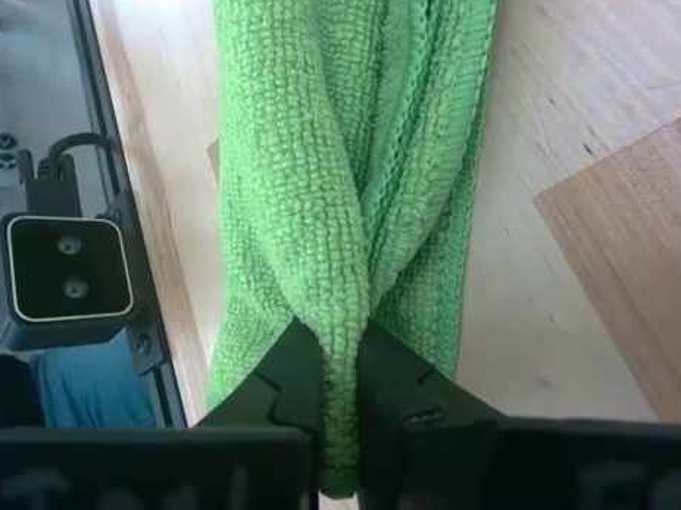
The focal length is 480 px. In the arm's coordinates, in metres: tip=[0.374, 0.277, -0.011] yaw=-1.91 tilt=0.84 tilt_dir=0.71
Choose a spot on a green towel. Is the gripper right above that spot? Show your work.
Green towel: at (356, 55)
Spot straight below the gripper: (401, 314)
Gap right in the picture ≈ 0.002 m
Gap up in the picture ≈ 0.066 m
Picture right, in the arm's axes = (cos(yaw), sin(yaw)) = (cos(-1.91), sin(-1.91)) = (-0.333, -0.943)
Picture up, in the arm's axes = (-sin(yaw), cos(yaw)) = (0.943, -0.333)
Move = gap right × picture right + gap up × picture up = 0.002 × (-0.333, -0.943) + 0.066 × (0.943, -0.333) = (0.062, -0.024) m
New position = tip + move = (0.374, 0.277) + (0.062, -0.024) = (0.436, 0.253) m
Distance to move = √(0.062² + (-0.024)²) = 0.066 m
Lined up (within 0.02 m)? 0.066 ≥ 0.02, so no
